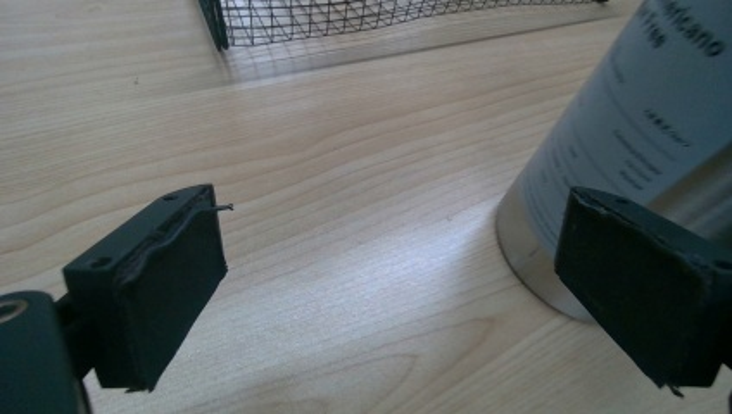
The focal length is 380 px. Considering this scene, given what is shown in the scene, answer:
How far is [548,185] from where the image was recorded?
15.9cm

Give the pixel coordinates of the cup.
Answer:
(639, 111)

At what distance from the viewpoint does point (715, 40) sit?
3.80 inches
